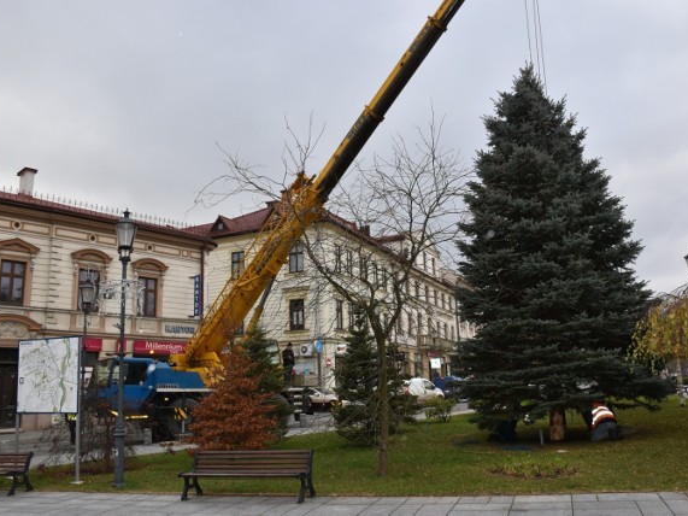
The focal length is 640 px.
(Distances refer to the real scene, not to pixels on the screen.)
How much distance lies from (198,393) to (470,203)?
11.0 m

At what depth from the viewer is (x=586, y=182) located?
17.5 metres

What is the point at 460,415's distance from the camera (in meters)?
25.5

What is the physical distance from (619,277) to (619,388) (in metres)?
2.86

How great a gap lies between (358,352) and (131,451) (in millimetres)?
6099

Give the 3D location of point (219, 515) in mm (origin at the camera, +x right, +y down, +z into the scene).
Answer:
(-1718, 3561, 8926)

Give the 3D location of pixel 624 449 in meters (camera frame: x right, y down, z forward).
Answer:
(5.75, 3.91, 13.14)

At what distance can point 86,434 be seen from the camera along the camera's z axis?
1422cm

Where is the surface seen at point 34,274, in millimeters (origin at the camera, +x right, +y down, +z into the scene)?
(-13441, 706, 28042)

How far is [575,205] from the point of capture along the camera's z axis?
15.0 meters

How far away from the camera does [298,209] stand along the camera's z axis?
14609 millimetres

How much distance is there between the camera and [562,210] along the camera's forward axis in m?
15.0

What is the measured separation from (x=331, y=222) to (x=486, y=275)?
4114 millimetres

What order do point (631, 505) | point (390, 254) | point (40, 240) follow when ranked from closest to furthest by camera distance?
point (631, 505)
point (390, 254)
point (40, 240)

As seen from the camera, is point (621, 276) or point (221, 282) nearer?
point (621, 276)

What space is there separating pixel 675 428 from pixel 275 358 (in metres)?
12.5

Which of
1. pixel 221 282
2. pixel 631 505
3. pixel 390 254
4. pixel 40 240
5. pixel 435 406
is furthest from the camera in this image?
pixel 221 282

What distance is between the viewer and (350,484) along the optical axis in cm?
1102

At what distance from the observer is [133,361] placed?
67.8 feet

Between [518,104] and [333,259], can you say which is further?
[518,104]

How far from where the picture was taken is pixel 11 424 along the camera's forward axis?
26308 millimetres

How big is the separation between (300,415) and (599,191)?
51.7 feet

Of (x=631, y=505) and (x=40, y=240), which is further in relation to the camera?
(x=40, y=240)
